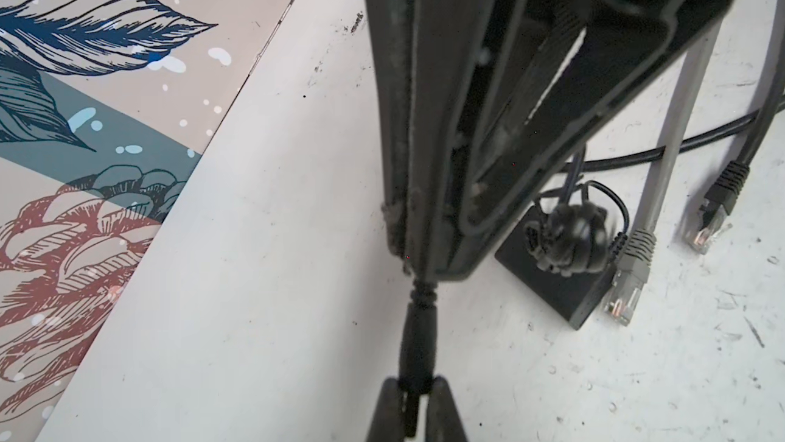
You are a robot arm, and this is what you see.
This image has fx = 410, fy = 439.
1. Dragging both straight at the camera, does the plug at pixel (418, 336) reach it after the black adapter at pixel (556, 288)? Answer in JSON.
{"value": "no"}
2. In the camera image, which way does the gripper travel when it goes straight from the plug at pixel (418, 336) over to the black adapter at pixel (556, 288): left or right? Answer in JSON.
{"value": "right"}
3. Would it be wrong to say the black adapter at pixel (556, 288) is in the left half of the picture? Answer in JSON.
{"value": "yes"}
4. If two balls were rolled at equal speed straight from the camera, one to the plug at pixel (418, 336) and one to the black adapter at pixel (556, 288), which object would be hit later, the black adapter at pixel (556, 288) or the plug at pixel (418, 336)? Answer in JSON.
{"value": "the black adapter"}
